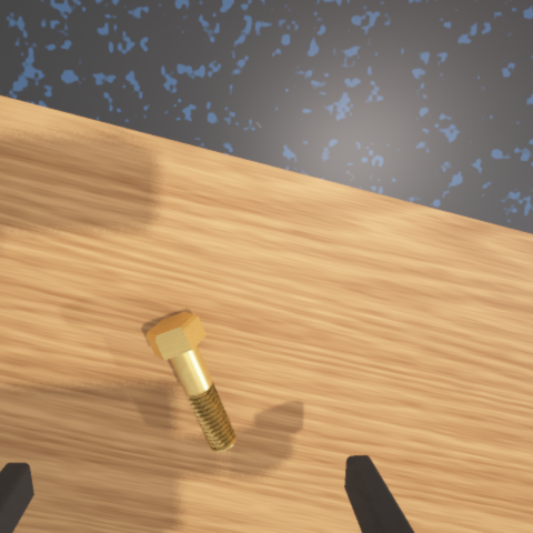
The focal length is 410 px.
(1) What's the camera's distance to the bolt @ (193,374)? Give it in inches. No need to be exact.
Solution: 5
(2) How far is point (461,113) from where the fingertips are? Give it in inches. No need to be exact.
Solution: 5
(3) Estimate the straight-line distance from the gripper tips to point (182,500). Give it in inches. No need to be exact.
Solution: 2
